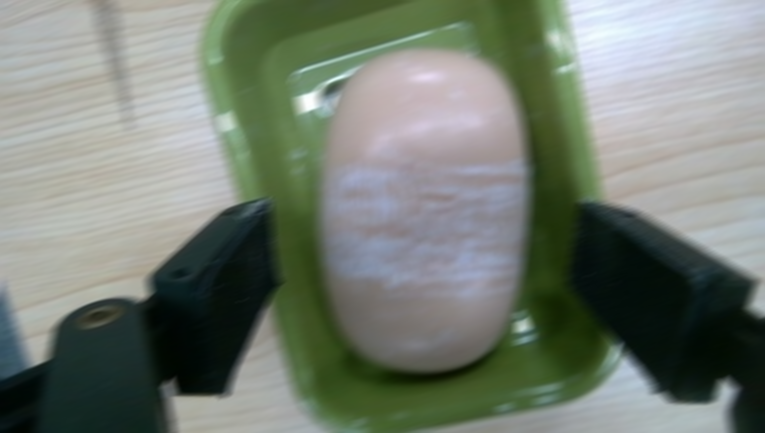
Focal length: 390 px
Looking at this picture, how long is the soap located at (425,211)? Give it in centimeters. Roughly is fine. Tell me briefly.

Around 8 cm long.

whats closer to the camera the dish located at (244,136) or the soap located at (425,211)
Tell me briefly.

The soap, I think.

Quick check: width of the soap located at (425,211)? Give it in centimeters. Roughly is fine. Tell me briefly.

Close to 5 cm.

